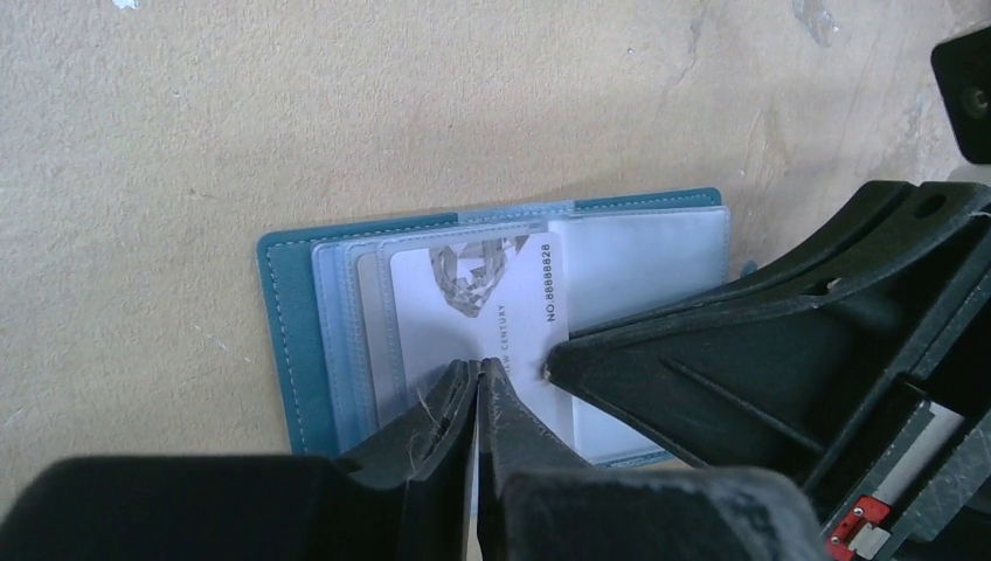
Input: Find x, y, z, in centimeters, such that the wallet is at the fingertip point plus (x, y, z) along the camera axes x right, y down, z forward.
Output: (-2.1, -2.2, -0.4)
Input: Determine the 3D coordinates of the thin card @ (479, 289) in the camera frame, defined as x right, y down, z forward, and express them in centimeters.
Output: (-0.7, 0.1, 14.9)
